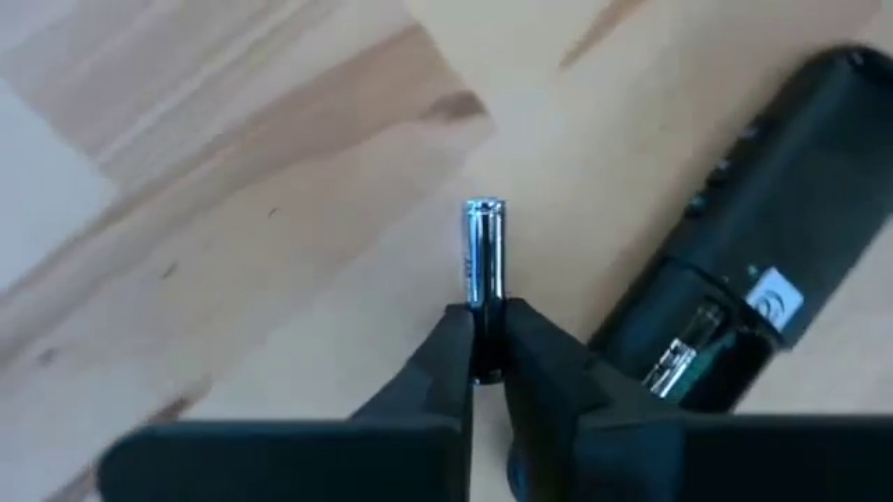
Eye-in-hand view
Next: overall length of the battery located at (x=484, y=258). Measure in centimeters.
About 3.9 cm, I think.

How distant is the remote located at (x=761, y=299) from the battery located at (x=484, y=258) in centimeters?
5.7 cm or so.

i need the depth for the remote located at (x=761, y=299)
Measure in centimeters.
The remote located at (x=761, y=299) sits about 9.3 cm away.

